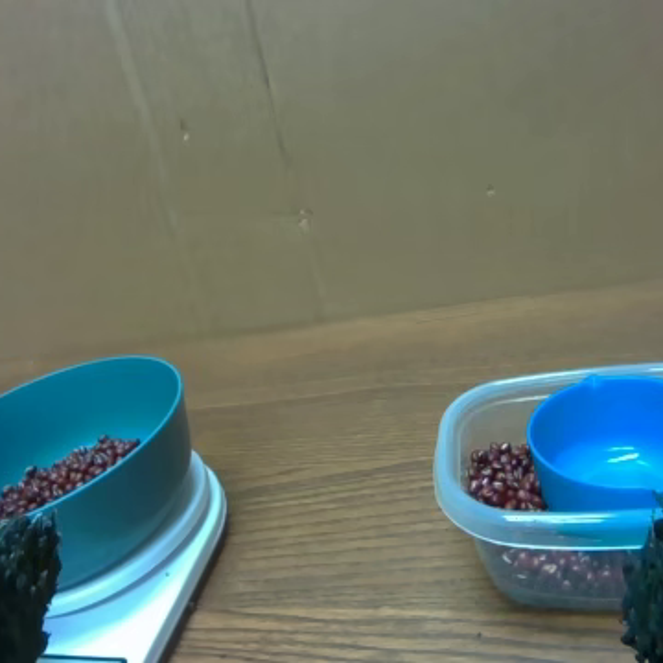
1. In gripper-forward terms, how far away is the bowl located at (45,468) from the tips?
Around 25.6 centimeters to go.
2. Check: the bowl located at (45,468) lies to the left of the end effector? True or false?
true
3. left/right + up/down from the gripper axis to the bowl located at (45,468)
Move the gripper 21.1 centimeters to the left and 18.4 centimeters down.
